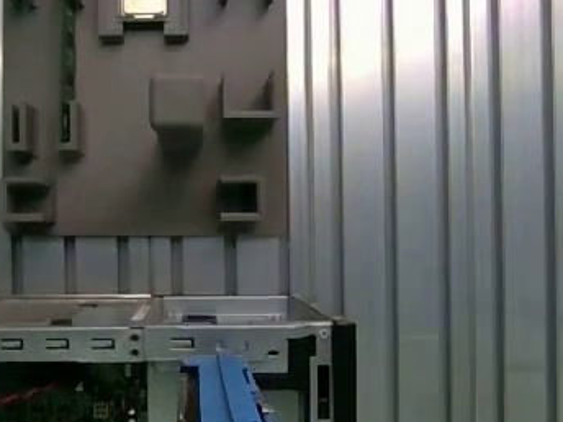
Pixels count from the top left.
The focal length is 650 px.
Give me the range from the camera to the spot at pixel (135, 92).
Approx. 46.5 cm.
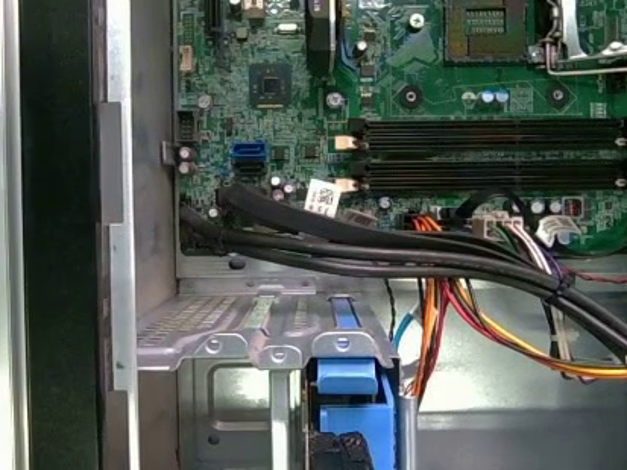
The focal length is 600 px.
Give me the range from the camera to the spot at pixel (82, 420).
Approx. 15.2 cm.
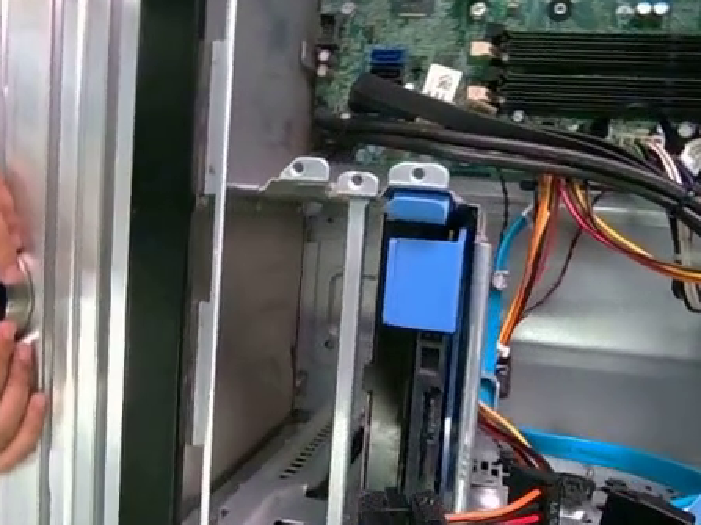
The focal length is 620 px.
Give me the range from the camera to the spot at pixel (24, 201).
Approx. 39.7 cm.
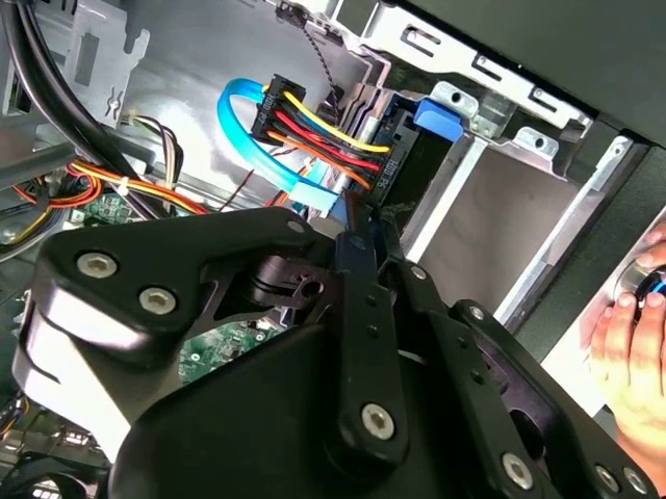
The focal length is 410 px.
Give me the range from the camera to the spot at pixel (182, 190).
Approx. 31.1 cm.
